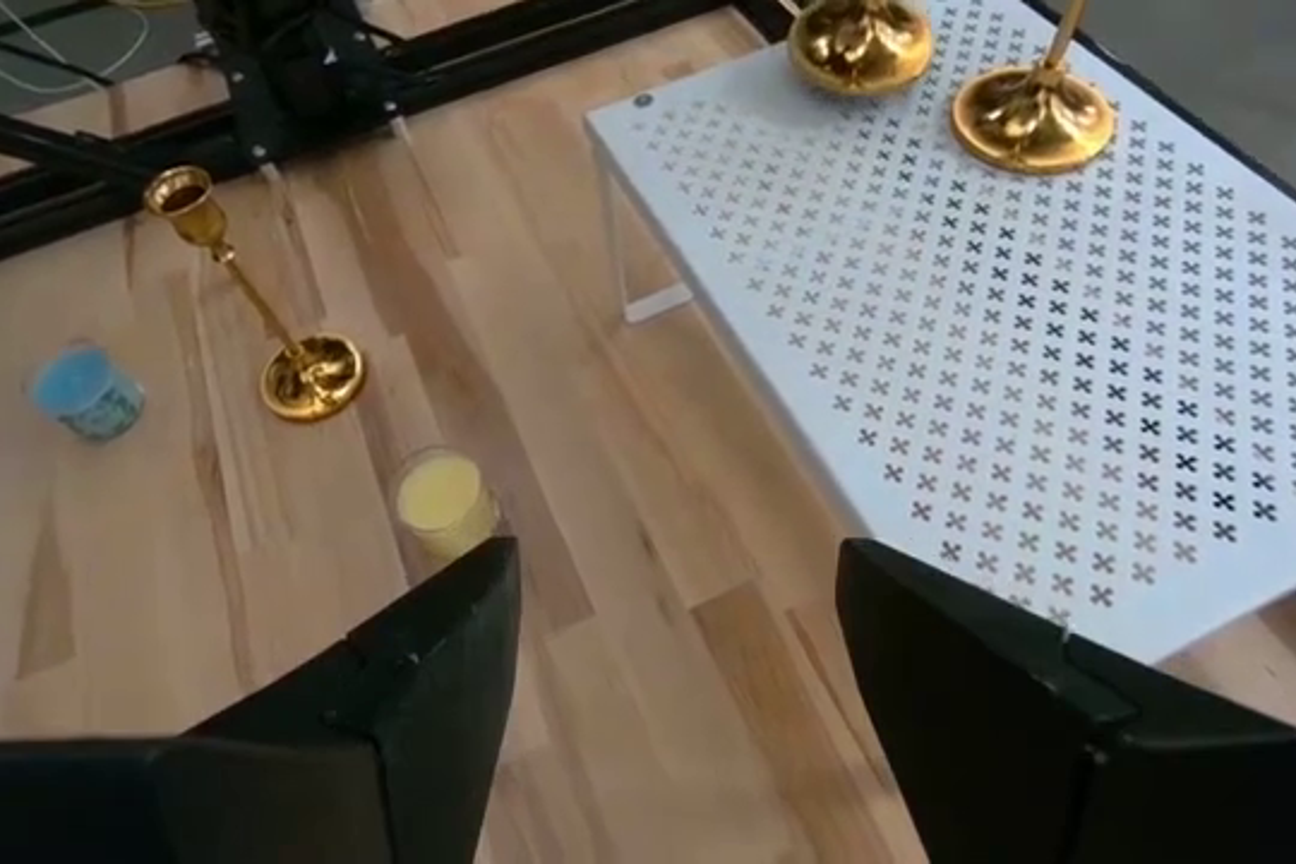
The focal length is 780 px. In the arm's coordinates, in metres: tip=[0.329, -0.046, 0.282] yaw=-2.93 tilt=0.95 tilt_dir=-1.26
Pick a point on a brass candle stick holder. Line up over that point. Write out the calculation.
Brass candle stick holder: pixel (1033, 118)
Going straight down, the gripper lands at: (722, 828)
Error right in the image ≈ 0.154 m
Error up in the image ≈ 0.255 m
Image right, in the arm's axes = (cos(yaw), sin(yaw)) = (cos(-2.93), sin(-2.93)) = (-0.978, -0.210)
Image up, in the arm's axes = (-sin(yaw), cos(yaw)) = (0.210, -0.978)
Move = error right × image right + error up × image up = 0.154 × (-0.978, -0.210) + 0.255 × (0.210, -0.978) = (-0.097, -0.282) m
New position = tip + move = (0.329, -0.046) + (-0.097, -0.282) = (0.232, -0.328) m
Length of the move = √((-0.097)² + (-0.282)²) = 0.298 m
Lined up before moving (within 0.02 m)? 0.298 ≥ 0.02, so no
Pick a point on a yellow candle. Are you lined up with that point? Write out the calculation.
Yellow candle: pixel (447, 507)
Going straight down, the gripper lands at: (722, 828)
Error right in the image ≈ -0.132 m
Error up in the image ≈ 0.146 m
Image right, in the arm's axes = (cos(yaw), sin(yaw)) = (cos(-2.93), sin(-2.93)) = (-0.978, -0.210)
Image up, in the arm's axes = (-sin(yaw), cos(yaw)) = (0.210, -0.978)
Move = error right × image right + error up × image up = -0.132 × (-0.978, -0.210) + 0.146 × (0.210, -0.978) = (0.160, -0.115) m
New position = tip + move = (0.329, -0.046) + (0.160, -0.115) = (0.489, -0.161) m
Length of the move = √(0.160² + (-0.115)²) = 0.197 m
Lined up (within 0.02 m)? 0.197 ≥ 0.02, so no
